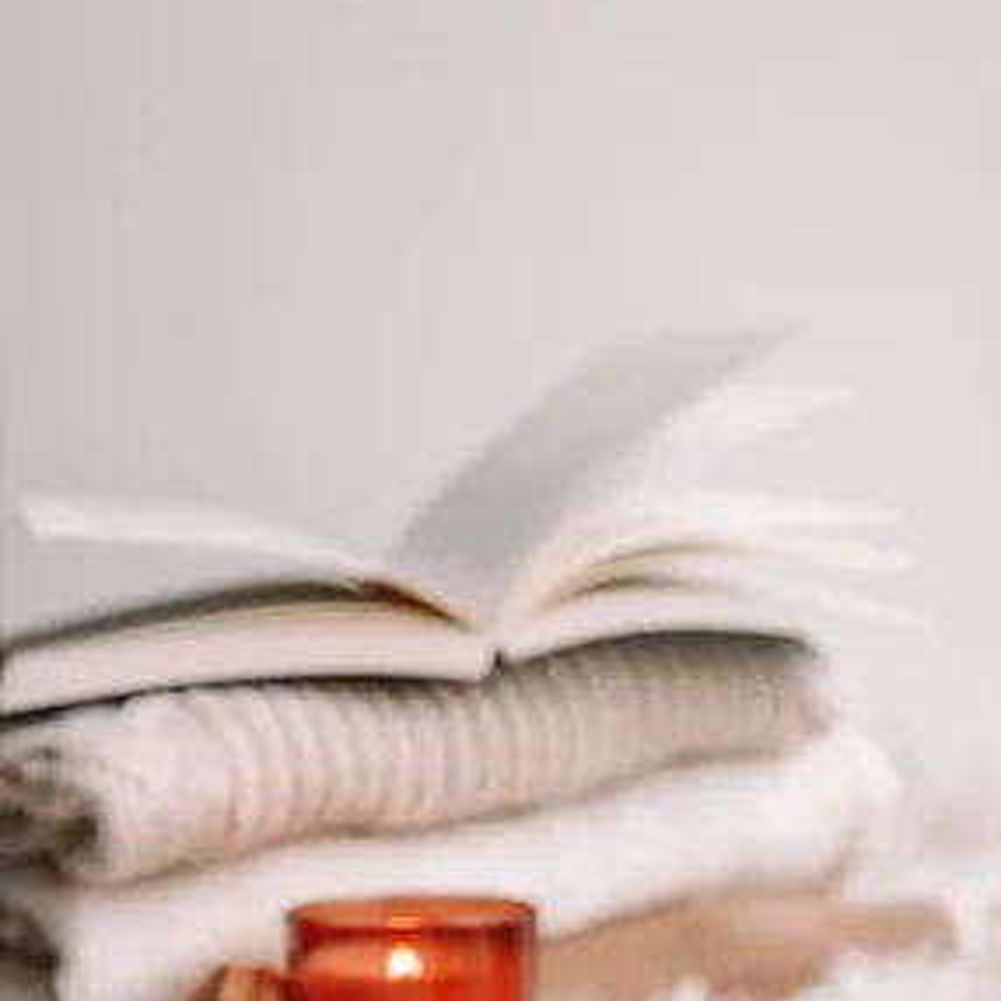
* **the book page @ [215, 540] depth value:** 98.4 cm
